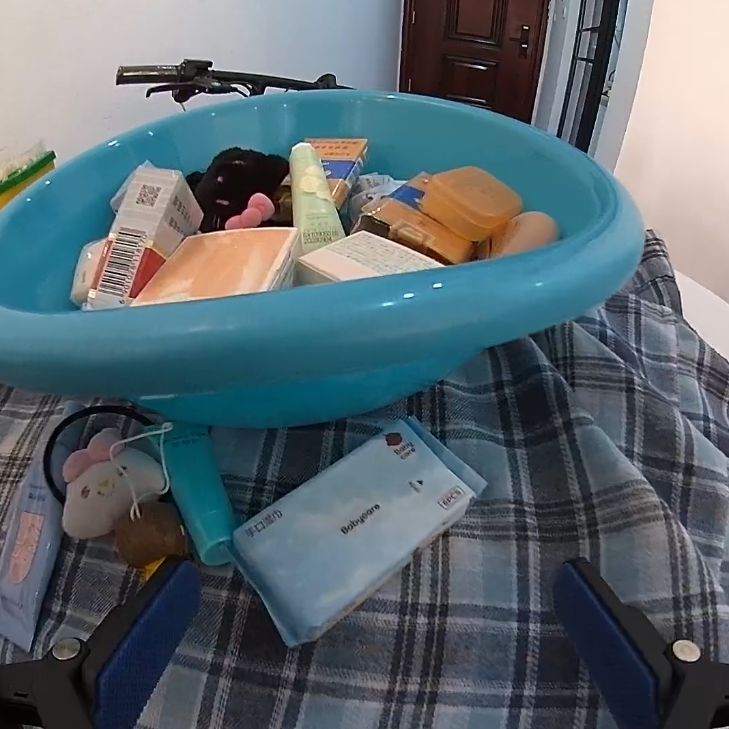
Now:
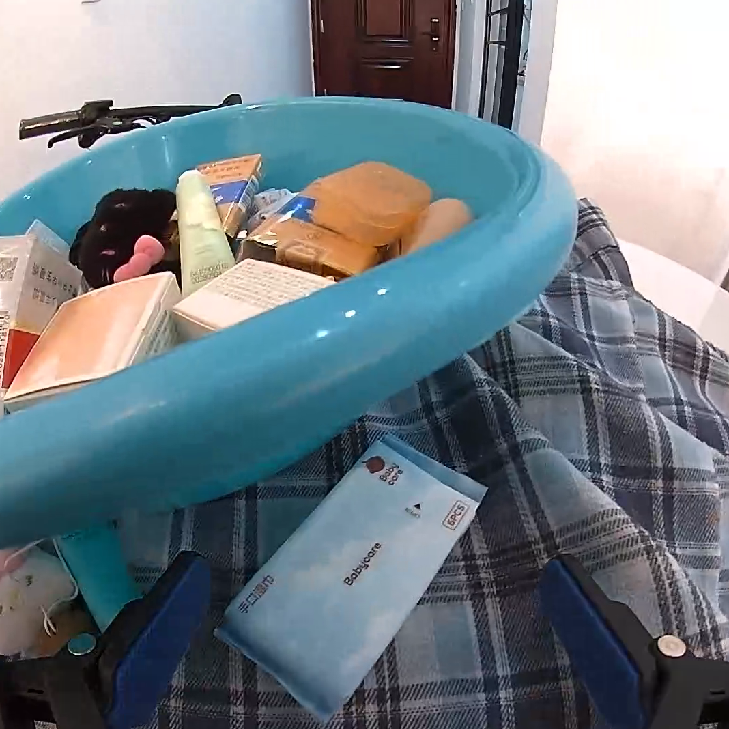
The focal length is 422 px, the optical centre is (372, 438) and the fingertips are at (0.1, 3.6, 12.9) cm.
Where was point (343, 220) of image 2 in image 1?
[447, 213]
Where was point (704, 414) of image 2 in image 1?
[727, 434]
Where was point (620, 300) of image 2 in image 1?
[668, 324]
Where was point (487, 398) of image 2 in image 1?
[548, 381]
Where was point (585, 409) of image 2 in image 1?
[627, 405]
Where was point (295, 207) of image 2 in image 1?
[403, 194]
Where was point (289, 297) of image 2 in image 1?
[403, 268]
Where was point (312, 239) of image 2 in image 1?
[419, 224]
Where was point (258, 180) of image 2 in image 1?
[363, 163]
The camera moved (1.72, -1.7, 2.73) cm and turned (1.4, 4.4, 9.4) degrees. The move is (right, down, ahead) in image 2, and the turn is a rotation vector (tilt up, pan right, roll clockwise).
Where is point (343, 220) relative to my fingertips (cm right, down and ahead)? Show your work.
In image 1: (447, 213)
Lens distortion: too large to triangulate
Depth by eye: about 16.8 cm
Right of the camera: about -1.3 cm
Down from the camera: about -9.6 cm
Offset = (right, down, depth) - fingertips = (-1.3, -9.6, 16.8) - (0.1, 3.6, 12.9) = (-1.4, -13.2, 3.9) cm
Would the fingertips close on that exact spot? no
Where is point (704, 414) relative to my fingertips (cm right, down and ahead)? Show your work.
In image 1: (727, 434)
Lens distortion: too large to triangulate
Depth by eye: about 15.5 cm
Right of the camera: about 15.9 cm
Down from the camera: about -1.1 cm
Offset = (right, down, depth) - fingertips = (15.9, -1.1, 15.5) - (0.1, 3.6, 12.9) = (15.8, -4.7, 2.6) cm
Would the fingertips close on that exact spot? no
